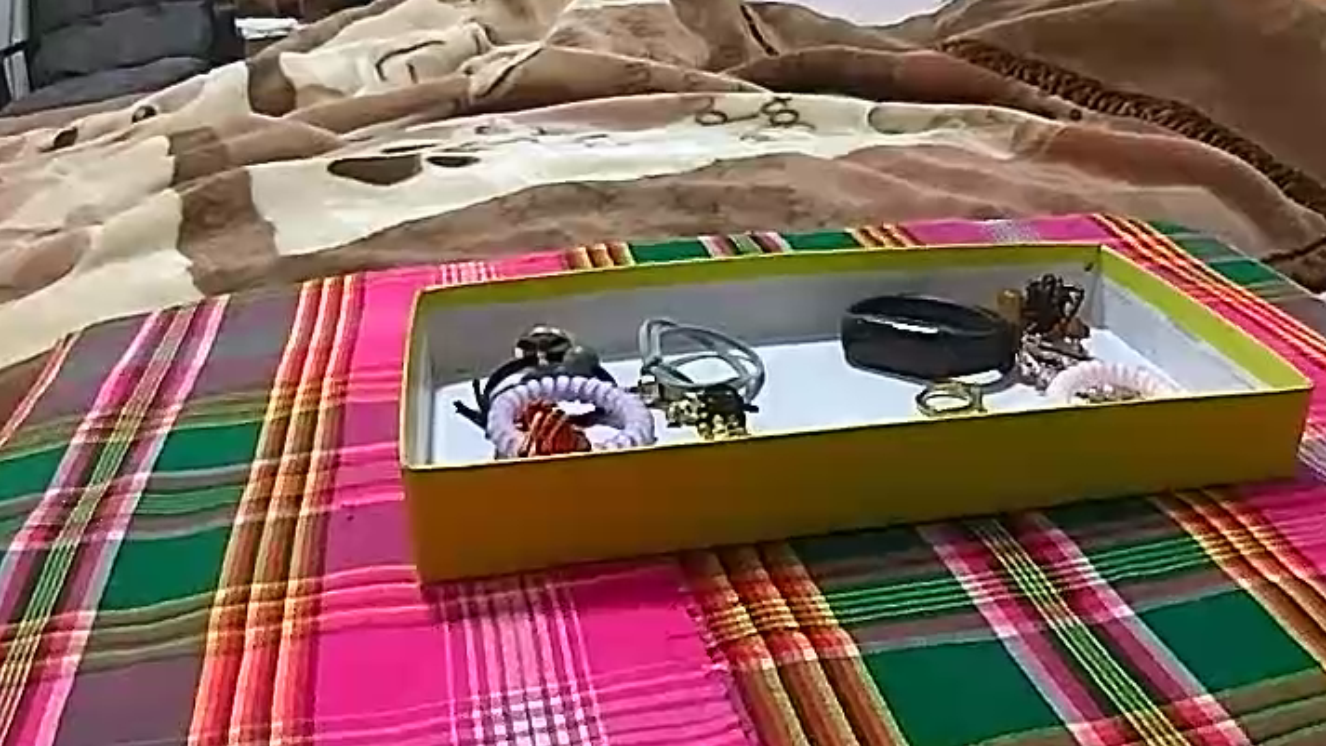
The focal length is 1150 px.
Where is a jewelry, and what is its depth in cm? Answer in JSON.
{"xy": [607, 412], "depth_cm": 37.4}
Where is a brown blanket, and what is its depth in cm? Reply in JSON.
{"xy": [525, 101], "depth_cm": 114.8}
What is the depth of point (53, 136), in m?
1.165
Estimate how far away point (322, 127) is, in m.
1.088
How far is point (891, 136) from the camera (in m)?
1.058
